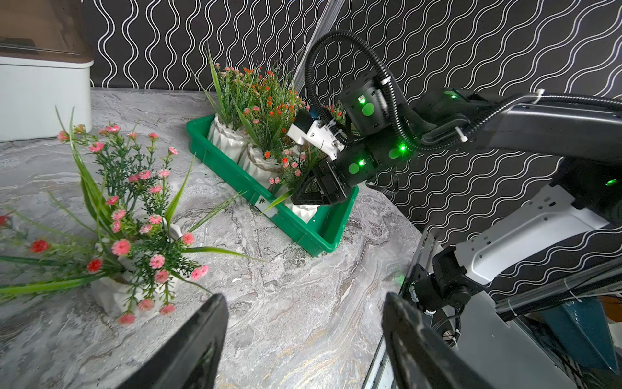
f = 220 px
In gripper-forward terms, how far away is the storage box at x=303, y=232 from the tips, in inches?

about 10.6 in

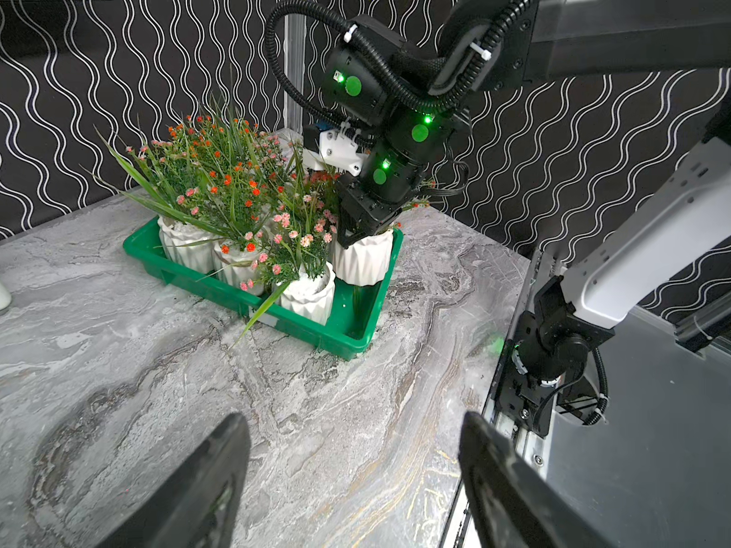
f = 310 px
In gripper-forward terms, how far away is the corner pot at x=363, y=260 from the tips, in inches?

about 12.2 in

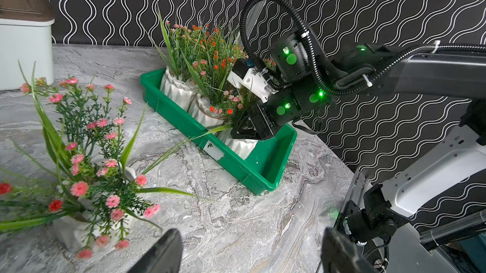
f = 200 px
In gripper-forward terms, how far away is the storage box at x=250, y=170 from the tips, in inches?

about 10.4 in

